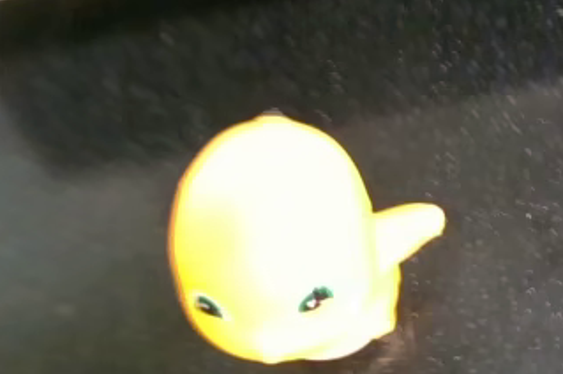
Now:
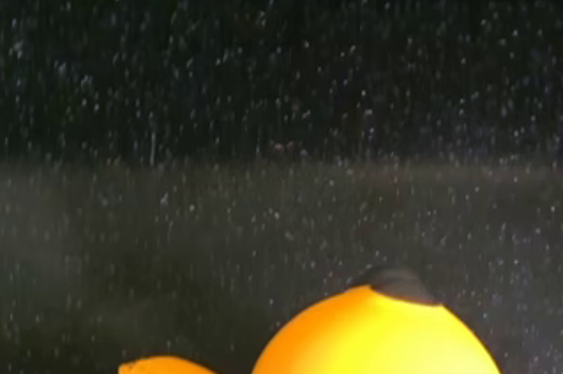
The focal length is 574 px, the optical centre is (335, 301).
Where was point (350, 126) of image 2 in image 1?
[323, 85]
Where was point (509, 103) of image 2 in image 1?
[436, 46]
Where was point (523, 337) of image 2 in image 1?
[458, 206]
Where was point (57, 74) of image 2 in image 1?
[134, 95]
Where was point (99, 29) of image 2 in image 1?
[156, 60]
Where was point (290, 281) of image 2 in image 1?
hidden
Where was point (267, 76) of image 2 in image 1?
[265, 66]
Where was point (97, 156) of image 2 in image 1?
[164, 140]
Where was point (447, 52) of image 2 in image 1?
[389, 20]
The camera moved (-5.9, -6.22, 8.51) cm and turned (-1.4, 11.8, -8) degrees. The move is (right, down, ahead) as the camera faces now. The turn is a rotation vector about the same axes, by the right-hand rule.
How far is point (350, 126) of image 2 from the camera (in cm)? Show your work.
Match in image 1: (323, 85)
Lens distortion: small
With the camera's turn undone = (323, 85) rotated by (1.4, -11.8, 8) degrees = (235, 56)
Disparity in x = 235 - 350 = -115 px
Pixels from centre = 235 - 335 = -100 px
Depth = (focal length × move right - pixels from centre × move ahead) / disparity = (574 × (-5.9) - (-100) × 8.51) / (-115) = (-3386.6 - (-851)) / (-115) = -2535.6 / (-115) = 22.0 cm
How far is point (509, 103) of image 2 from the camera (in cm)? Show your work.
Match in image 1: (436, 46)
Lens distortion: small
With the camera's turn undone = (436, 46) rotated by (1.4, -11.8, 8) degrees = (353, 43)
Disparity in x = 353 - 509 = -156 px
Pixels from centre = 353 - 335 = 18 px
Depth = (focal length × move right - pixels from centre × move ahead) / disparity = (574 × (-5.9) - 18 × 8.51) / (-156) = (-3386.6 - 153.18) / (-156) = -3539.78 / (-156) = 22.7 cm
